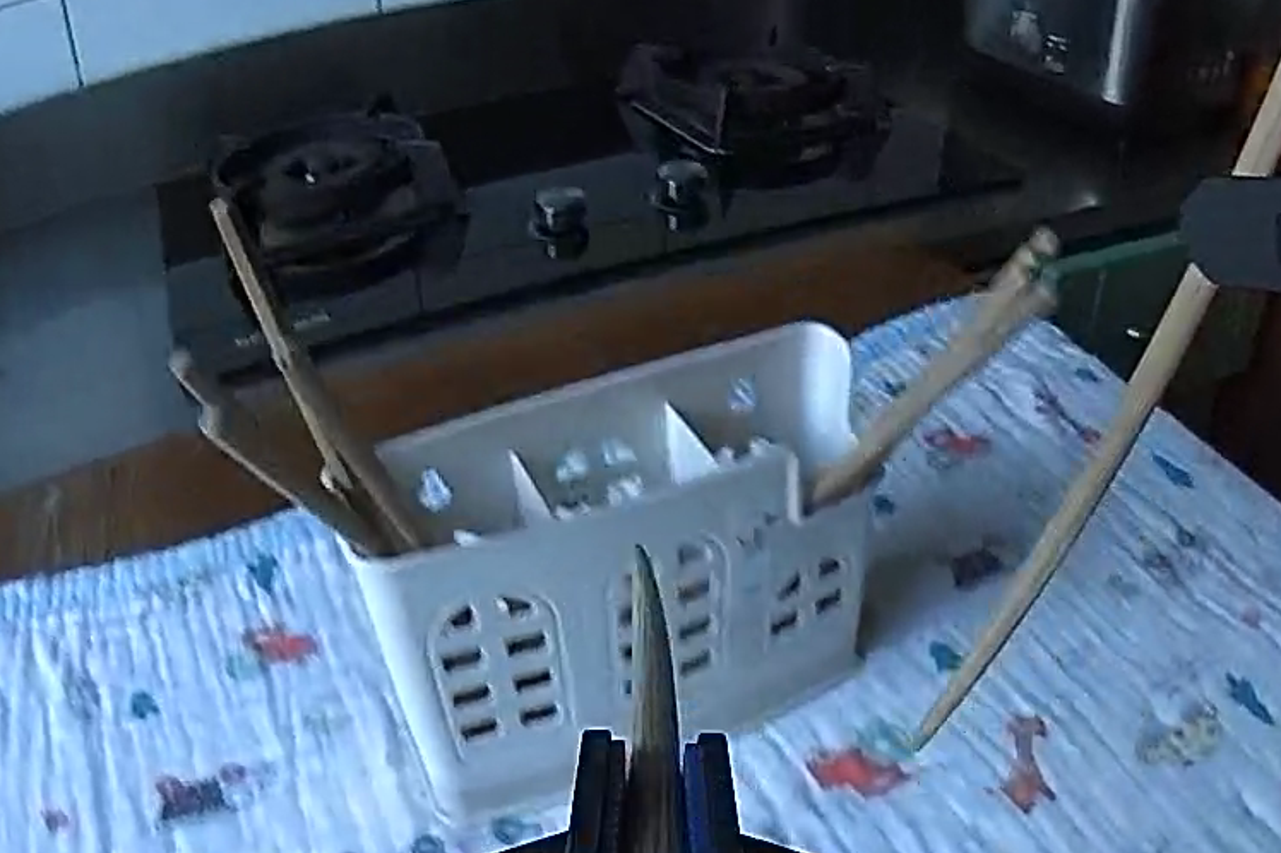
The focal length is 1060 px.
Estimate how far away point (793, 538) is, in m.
0.38
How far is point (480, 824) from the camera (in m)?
0.40
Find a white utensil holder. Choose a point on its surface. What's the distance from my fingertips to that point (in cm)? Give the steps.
Where the fingertips would meet: pixel (655, 774), depth: about 13.1 cm
White utensil holder: pixel (507, 639), depth: about 34.4 cm
Forward = object depth - fingertip depth = 34.4 - 13.1 = 21.3 cm
Right of the fingertips: about -4.9 cm
Down from the fingertips: about 1.1 cm
Straight-line distance = sqrt(forward^2 + right^2 + down^2) = sqrt(21.3^2 + (-4.9)^2 + 1.1^2) = 21.9 cm
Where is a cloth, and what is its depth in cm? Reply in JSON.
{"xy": [1230, 802], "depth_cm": 38.1}
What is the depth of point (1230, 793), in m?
0.38
